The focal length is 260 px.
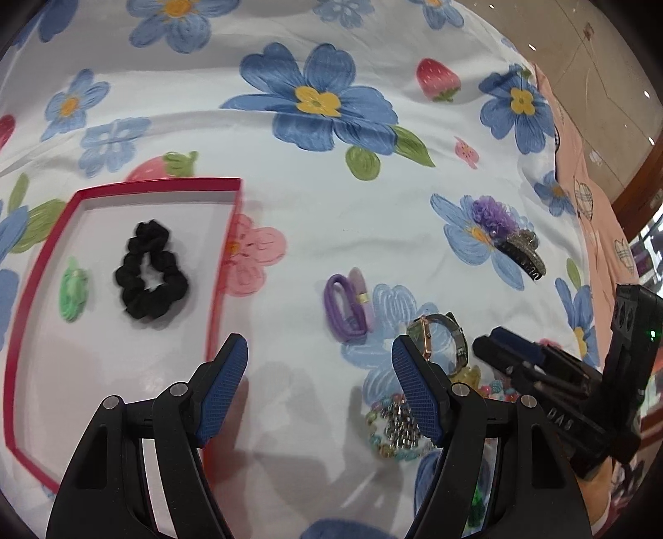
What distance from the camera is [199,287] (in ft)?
0.59

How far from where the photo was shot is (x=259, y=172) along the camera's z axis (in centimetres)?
24.8

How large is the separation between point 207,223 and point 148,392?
14.9 cm

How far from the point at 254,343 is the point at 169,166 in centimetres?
21.5

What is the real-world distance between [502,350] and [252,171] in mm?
277

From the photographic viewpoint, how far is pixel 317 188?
9.97 inches

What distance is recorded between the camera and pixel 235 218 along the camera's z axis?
197 millimetres

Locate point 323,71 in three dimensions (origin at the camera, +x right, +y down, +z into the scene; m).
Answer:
(0.007, -0.346, 0.339)

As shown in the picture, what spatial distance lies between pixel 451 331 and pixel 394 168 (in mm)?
221

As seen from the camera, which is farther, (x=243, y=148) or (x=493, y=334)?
(x=243, y=148)

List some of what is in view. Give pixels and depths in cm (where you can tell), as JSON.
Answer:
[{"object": "green hair tie", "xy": [73, 290]}, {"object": "flower-printed bedsheet", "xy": [331, 215], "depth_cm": 23.9}, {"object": "purple hair tie", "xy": [346, 309]}, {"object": "red tray", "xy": [124, 186], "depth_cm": 19.3}, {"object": "black scrunchie", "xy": [151, 275], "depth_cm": 16.5}]

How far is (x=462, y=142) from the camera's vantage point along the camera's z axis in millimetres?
416

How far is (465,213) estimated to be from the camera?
1.032 ft

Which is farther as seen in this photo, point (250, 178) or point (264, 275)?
point (250, 178)

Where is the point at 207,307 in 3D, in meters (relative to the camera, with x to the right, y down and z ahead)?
(-0.081, 0.025, 0.172)

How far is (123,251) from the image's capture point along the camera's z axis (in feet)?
0.59

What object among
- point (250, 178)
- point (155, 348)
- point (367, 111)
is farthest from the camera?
point (367, 111)

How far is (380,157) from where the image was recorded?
31.6cm
